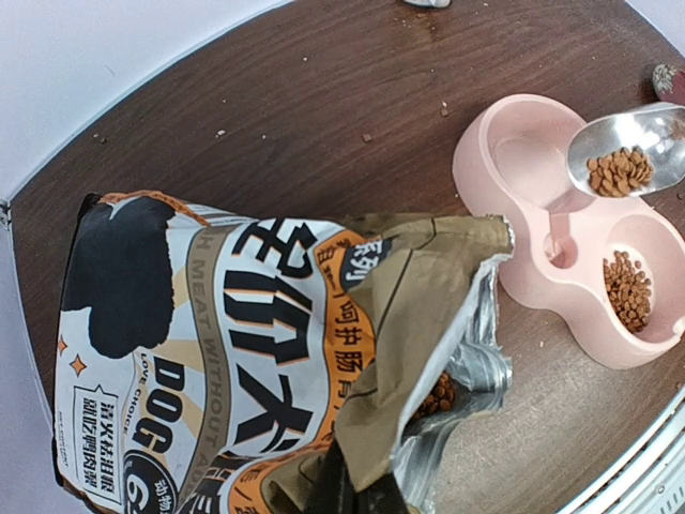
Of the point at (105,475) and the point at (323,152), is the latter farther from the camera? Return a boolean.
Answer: true
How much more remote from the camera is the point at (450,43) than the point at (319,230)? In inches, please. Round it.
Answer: ~8 inches
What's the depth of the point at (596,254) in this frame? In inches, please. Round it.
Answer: ~10 inches
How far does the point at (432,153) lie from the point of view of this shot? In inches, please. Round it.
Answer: ~14 inches
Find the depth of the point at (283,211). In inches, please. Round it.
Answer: ~13 inches
